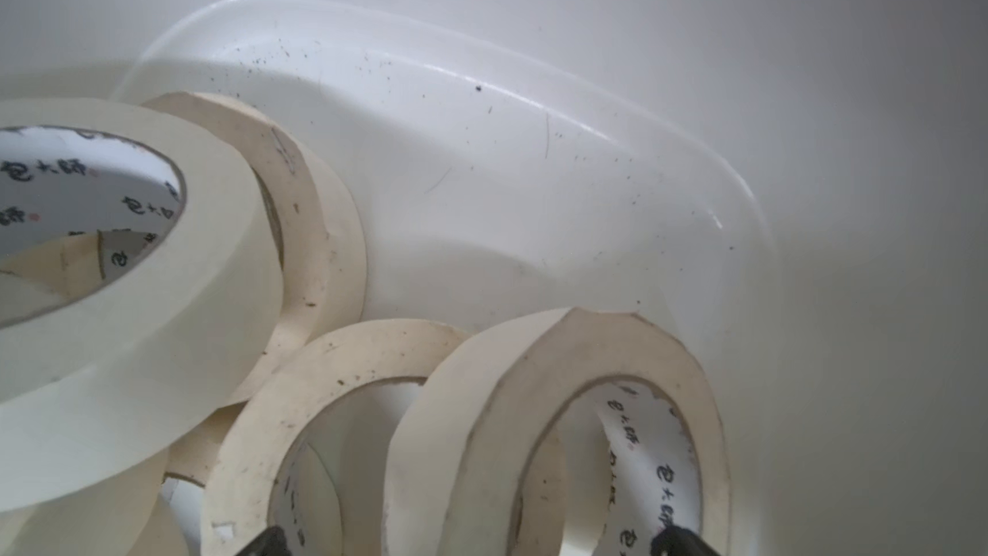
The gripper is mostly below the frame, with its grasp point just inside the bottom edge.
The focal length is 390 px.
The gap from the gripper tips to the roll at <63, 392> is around 9 cm.
